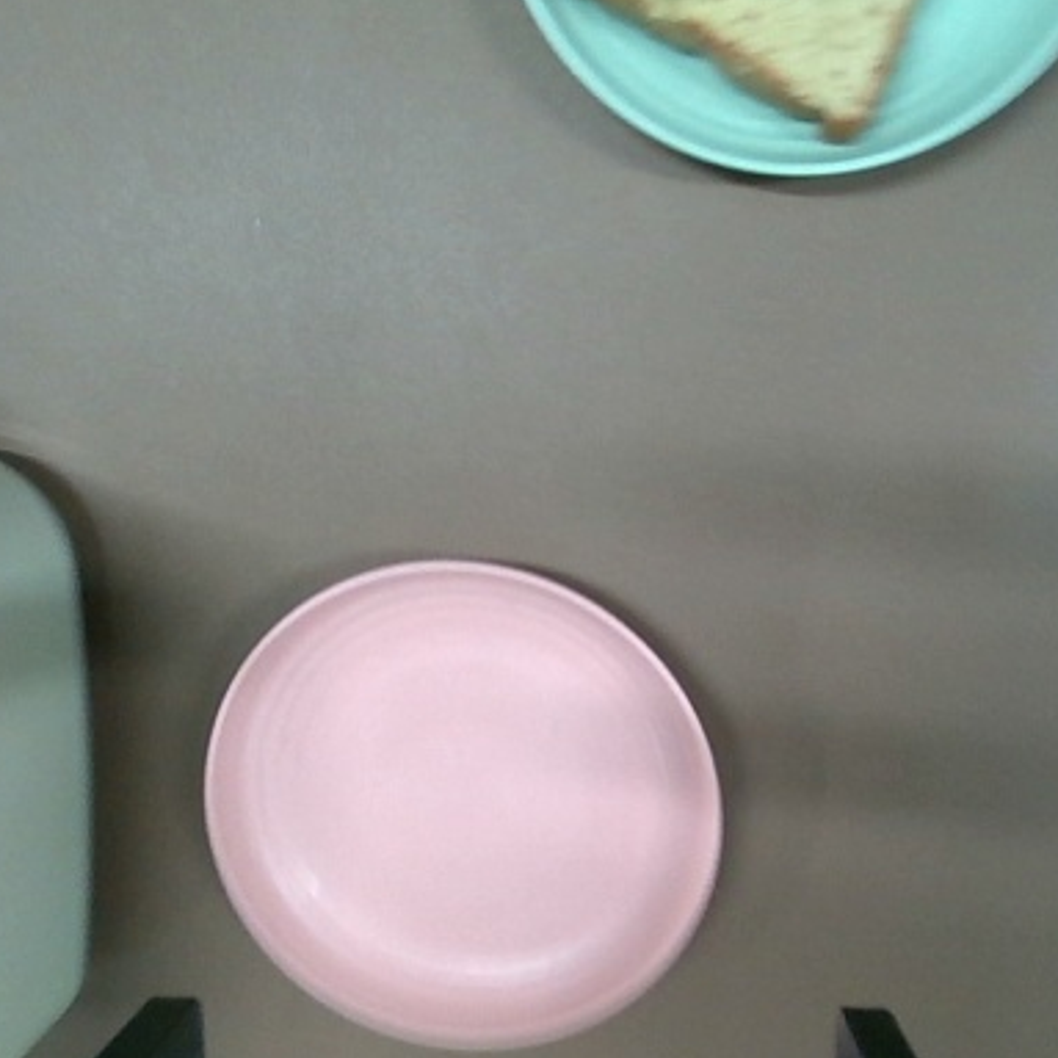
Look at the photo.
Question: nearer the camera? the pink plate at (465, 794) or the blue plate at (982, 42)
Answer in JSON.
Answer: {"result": "blue plate"}

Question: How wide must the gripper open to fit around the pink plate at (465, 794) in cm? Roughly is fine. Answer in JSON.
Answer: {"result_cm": 20}

